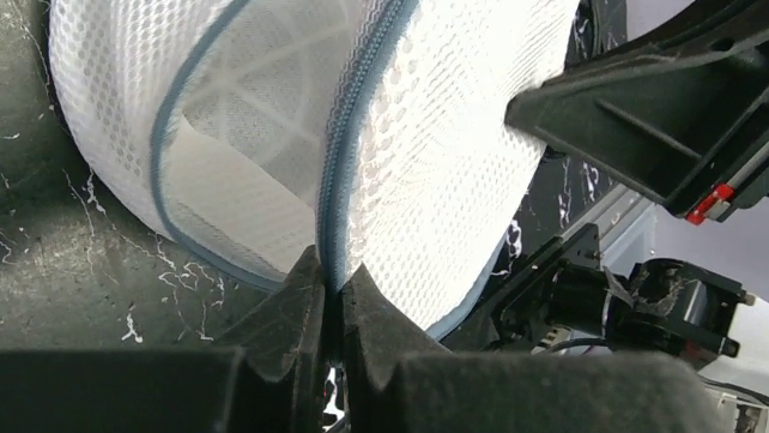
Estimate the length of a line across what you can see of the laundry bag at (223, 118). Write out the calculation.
Real span ≈ 17.5 cm
Edges: (66, 118), (502, 118)
Span in the image = 502 − 66 = 436 px
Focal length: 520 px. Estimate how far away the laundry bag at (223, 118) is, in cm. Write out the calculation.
Depth = focal length × real span / span in the image = 520 × 17.5 / 436 = 20.9 cm
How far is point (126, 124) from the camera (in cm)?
19.2
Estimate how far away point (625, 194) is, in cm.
63.4
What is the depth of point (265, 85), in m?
0.217
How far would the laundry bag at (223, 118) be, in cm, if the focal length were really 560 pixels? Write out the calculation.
Depth = focal length × real span / span in the image = 560 × 17.5 / 436 = 22.5 cm
